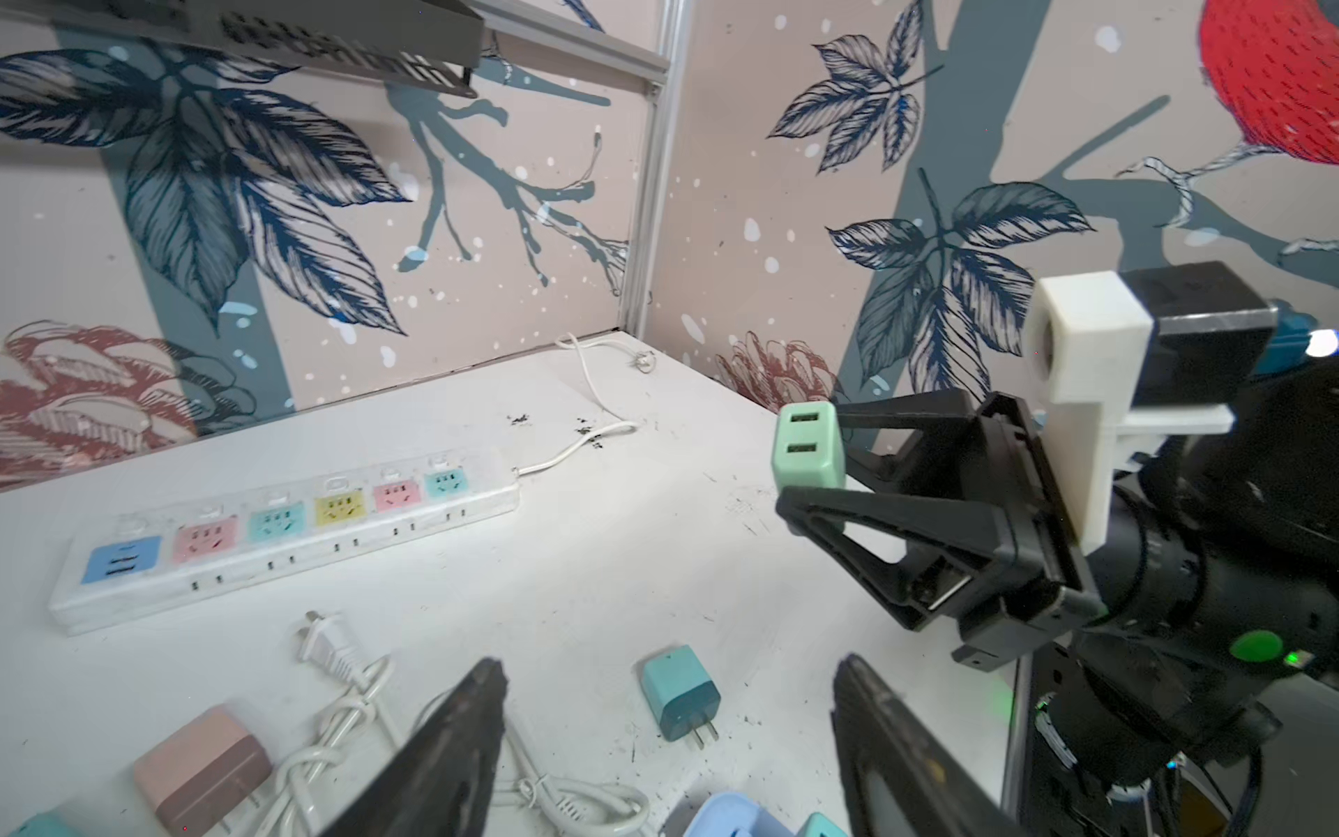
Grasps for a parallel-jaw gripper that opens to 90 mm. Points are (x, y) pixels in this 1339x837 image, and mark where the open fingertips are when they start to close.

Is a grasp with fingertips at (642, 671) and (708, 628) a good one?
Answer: No

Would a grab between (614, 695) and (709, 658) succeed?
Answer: Yes

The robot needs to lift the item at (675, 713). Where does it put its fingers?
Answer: [[652, 653], [705, 754]]

